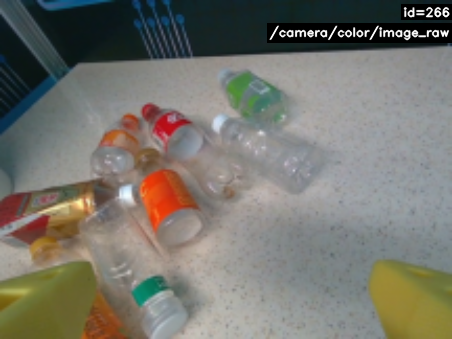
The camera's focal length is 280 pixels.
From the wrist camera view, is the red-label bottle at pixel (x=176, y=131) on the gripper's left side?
yes
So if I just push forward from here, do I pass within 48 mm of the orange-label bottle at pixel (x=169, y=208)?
no
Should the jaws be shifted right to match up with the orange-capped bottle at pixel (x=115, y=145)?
no
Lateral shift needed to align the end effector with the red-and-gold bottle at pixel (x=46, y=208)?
About 226 mm to the left.
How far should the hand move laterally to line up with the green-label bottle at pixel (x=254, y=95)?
Approximately 37 mm to the right.
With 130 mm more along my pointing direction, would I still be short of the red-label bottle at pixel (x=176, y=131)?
yes
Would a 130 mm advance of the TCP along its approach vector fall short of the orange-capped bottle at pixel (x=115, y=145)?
yes
